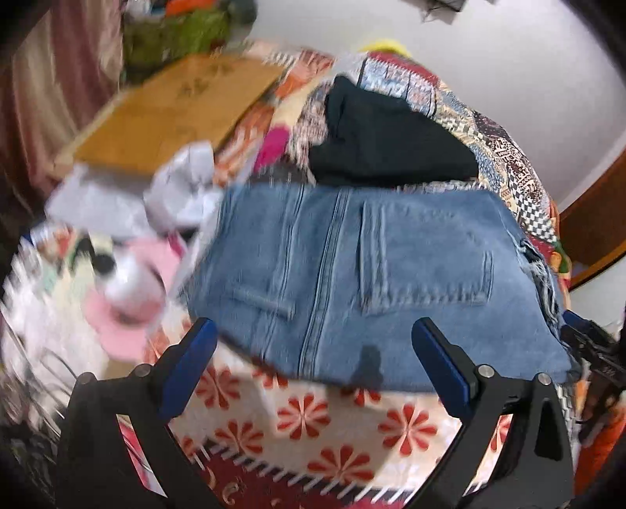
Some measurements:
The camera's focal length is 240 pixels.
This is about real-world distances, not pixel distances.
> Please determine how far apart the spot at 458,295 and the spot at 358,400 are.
Looks like 11.4 centimetres.
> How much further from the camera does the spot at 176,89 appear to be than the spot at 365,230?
I'd say 18.9 centimetres.
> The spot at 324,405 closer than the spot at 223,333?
Yes.
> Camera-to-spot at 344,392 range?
Depth: 14.9 centimetres.
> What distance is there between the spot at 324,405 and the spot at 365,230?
My estimate is 14.3 centimetres.
